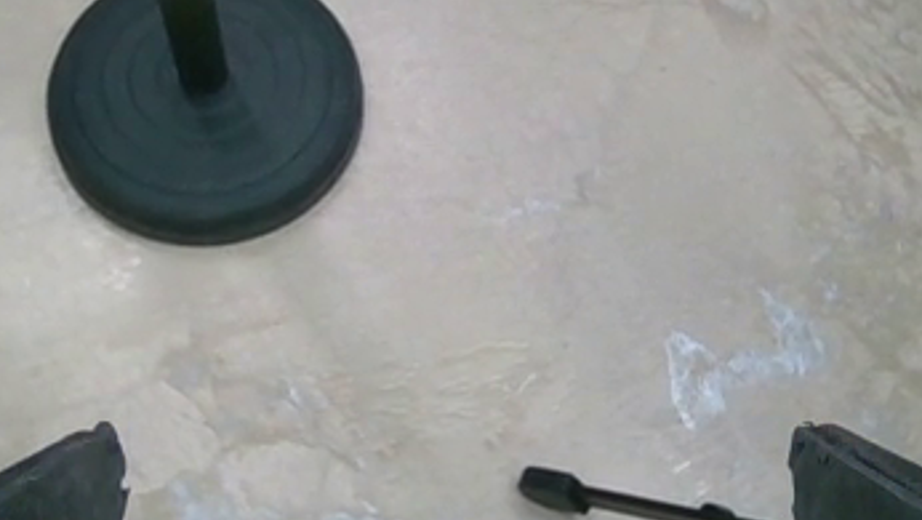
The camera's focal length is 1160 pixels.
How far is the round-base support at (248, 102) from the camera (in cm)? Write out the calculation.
Physical size: about 10.8 cm
Edges: (49, 102), (361, 102)
Size in the image = 361 - 49 = 312 px
Distance = focal length * physical size / size in the image = 1160 * 10.8 / 312 = 40.2 cm
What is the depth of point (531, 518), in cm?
36.1
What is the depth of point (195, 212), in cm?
38.6
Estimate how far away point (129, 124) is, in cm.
39.8
